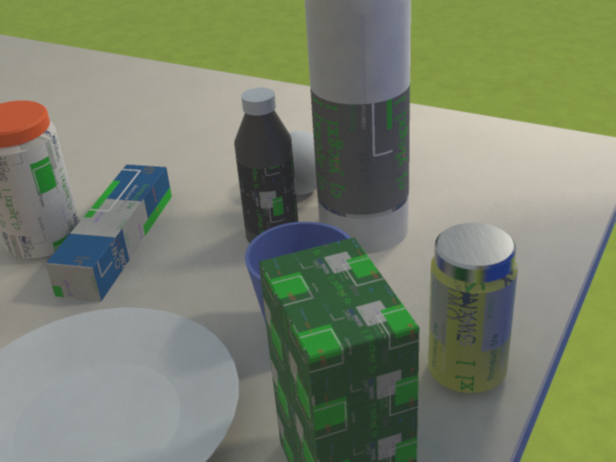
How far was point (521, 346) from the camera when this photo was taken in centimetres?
65.3

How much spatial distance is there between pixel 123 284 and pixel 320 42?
28.6 cm

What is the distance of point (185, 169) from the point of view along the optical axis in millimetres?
926

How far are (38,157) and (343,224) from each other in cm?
28.4

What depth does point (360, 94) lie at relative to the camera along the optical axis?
0.678 meters

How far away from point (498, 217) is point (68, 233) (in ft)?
1.387

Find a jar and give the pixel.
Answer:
(471, 306)

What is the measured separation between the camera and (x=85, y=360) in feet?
2.170

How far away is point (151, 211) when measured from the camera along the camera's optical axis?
825mm

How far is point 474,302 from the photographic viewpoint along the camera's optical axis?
1.831ft

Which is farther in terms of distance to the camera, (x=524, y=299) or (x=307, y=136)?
(x=307, y=136)

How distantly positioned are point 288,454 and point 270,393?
0.073 meters

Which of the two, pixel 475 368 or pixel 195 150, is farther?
pixel 195 150

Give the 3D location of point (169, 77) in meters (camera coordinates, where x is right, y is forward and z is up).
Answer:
(-0.196, 1.146, 0.216)

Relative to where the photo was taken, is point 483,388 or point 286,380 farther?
point 483,388

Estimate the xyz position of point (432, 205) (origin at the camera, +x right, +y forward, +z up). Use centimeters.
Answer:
(12.7, 83.2, 2.6)

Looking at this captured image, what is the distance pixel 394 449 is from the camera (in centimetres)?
48.3

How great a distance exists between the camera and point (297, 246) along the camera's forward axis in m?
0.675
